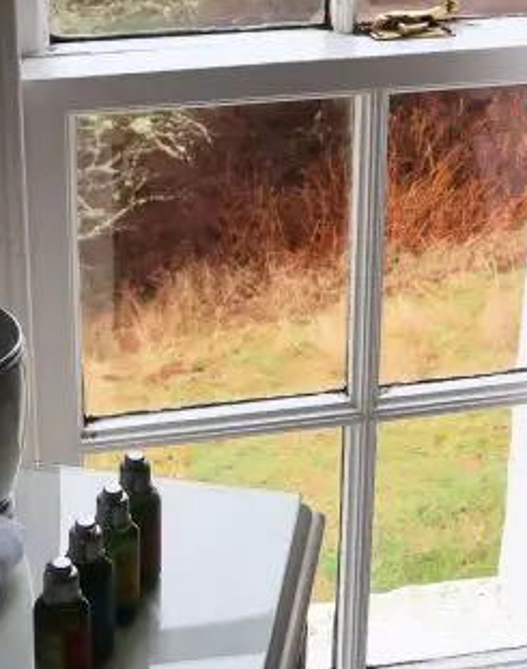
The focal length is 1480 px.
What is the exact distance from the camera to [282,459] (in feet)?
5.06

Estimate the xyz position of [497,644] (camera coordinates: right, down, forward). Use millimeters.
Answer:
(264, 347, 1713)

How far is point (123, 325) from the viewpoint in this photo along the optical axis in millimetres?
1446

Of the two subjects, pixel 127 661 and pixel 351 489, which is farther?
pixel 351 489

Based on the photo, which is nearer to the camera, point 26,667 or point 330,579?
point 26,667

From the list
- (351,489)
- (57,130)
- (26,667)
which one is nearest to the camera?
(26,667)

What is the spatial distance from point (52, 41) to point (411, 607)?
0.76 metres

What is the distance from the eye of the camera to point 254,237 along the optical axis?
1445 millimetres

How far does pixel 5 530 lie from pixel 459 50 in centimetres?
69

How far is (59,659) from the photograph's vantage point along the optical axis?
84cm

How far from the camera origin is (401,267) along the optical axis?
1495 mm

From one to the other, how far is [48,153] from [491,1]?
46cm

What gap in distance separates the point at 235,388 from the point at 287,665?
593 millimetres

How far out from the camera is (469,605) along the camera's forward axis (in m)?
1.71

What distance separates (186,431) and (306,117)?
1.09 ft

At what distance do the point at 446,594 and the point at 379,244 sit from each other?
1.50 ft

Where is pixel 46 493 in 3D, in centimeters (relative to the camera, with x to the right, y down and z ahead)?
(-15, 11, 106)

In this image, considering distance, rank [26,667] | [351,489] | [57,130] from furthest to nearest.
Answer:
[351,489]
[57,130]
[26,667]

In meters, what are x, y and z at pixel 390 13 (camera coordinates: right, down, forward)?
(0.12, -0.30, 1.39)

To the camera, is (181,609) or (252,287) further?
(252,287)

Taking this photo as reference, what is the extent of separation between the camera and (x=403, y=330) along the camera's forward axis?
1.53 metres

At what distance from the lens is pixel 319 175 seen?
4.69 ft

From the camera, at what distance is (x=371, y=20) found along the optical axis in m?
1.39
